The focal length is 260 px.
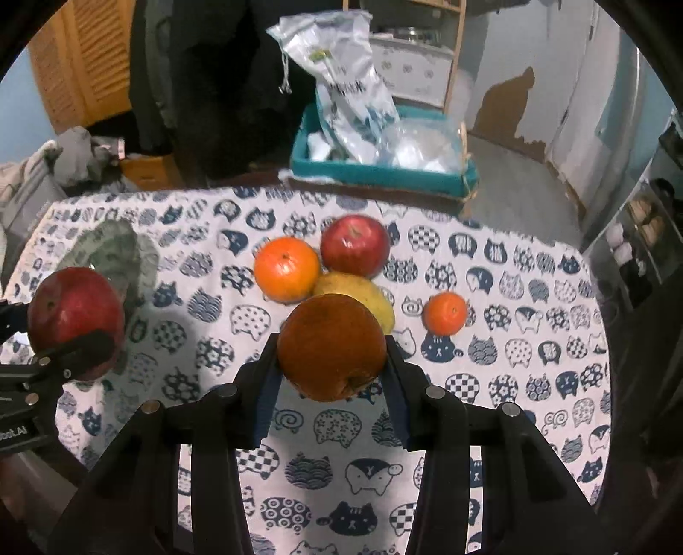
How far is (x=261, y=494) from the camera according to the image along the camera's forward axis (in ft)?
0.524

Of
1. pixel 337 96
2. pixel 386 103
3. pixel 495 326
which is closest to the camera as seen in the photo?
pixel 495 326

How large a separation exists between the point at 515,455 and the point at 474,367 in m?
0.226

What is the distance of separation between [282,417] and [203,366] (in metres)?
0.090

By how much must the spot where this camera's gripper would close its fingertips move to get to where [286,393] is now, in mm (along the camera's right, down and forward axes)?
(-42, 72, 95)

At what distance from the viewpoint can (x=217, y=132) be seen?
50.2cm

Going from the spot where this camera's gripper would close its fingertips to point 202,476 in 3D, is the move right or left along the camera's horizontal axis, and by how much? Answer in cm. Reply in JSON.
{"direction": "left", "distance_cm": 3.0}

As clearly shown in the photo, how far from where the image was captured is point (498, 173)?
42.09 inches

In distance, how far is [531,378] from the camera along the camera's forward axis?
0.221 m

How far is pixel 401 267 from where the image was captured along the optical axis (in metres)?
0.298

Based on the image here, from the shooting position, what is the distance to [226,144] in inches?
22.21

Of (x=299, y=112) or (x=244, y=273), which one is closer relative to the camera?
(x=244, y=273)

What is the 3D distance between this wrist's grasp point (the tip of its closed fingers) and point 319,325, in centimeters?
3.9

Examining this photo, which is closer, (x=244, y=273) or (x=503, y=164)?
(x=244, y=273)

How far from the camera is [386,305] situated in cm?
22.5

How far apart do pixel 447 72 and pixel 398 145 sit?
0.987 ft

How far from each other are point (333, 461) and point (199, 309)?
0.644 feet

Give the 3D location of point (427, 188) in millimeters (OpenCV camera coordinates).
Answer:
(178, -160, 441)

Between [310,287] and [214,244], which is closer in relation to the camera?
[310,287]

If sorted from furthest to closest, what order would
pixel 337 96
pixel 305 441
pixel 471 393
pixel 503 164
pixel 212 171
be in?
pixel 503 164 > pixel 212 171 > pixel 337 96 > pixel 471 393 > pixel 305 441

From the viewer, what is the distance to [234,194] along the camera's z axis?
0.327 m

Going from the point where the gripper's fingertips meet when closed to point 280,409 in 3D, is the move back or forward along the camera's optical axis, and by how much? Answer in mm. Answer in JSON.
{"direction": "forward", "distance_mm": 86}

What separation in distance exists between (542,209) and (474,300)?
115.4 cm

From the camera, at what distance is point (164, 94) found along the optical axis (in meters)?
0.405

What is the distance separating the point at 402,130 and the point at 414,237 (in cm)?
26.0

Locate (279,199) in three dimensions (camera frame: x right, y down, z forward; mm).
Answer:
(-65, -99, 326)

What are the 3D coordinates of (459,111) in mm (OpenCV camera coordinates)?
(511, -655, 803)
